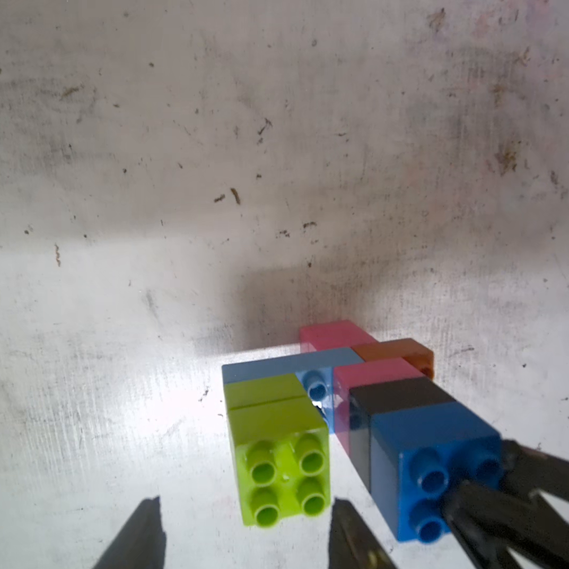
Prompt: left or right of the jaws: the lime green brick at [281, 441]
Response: right

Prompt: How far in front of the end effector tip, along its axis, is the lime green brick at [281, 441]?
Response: 2.6 centimetres

